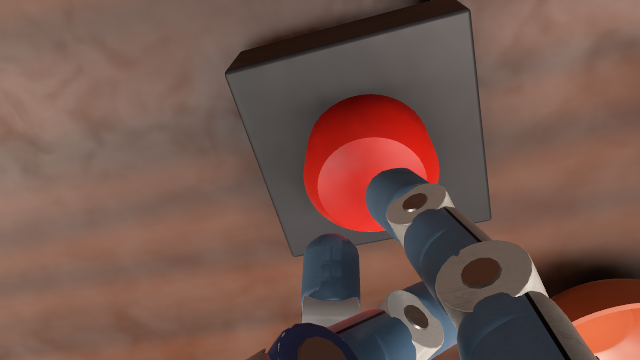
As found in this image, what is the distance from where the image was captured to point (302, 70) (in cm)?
18.5

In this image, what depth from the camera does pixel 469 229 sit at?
9.6 centimetres

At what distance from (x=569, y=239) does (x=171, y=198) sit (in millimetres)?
232

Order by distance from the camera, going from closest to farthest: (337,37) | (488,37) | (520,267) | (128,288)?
1. (520,267)
2. (337,37)
3. (488,37)
4. (128,288)

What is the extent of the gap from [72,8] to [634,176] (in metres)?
0.295

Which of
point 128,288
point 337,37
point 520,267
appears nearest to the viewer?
point 520,267

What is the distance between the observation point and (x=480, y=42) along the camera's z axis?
0.697 ft

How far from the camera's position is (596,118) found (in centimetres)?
22.9

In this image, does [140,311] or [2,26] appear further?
[140,311]

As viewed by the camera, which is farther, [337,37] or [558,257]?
[558,257]

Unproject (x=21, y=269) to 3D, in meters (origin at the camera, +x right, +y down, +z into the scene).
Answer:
(-0.192, 0.058, 0.294)

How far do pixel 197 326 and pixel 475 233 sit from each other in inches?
10.38

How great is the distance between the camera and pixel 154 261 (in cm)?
28.6

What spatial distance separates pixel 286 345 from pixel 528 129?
7.83 inches

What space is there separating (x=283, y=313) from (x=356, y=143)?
6.90 inches

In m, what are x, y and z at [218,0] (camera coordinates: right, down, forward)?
(-0.046, -0.082, 0.208)

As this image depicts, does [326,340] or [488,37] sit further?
[488,37]

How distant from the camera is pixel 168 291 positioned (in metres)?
0.298

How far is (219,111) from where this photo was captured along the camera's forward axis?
0.770 feet

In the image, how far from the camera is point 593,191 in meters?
0.249

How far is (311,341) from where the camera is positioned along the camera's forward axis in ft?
0.264

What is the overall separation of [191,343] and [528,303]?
295 mm

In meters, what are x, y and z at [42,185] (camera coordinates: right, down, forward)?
(-0.159, 0.003, 0.261)
